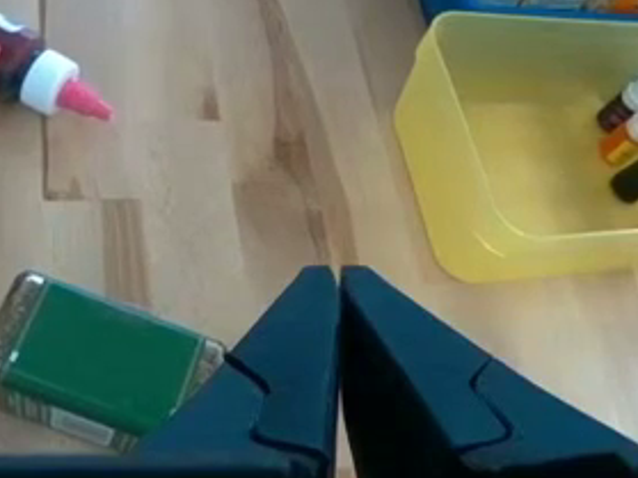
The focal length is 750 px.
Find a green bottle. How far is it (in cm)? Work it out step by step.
Position in the image: (99, 360)
Opposite edges: (70, 433), (120, 305)
Size in the image = sqrt((120 - 70)**2 + (433 - 305)**2) = 137 px
Physical size ~ 4.7 cm
Distance = focal length * physical size / size in the image = 750 * 4.7 / 137 = 25.7 cm
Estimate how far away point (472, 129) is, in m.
0.425
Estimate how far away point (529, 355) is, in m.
0.361
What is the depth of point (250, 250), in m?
0.348
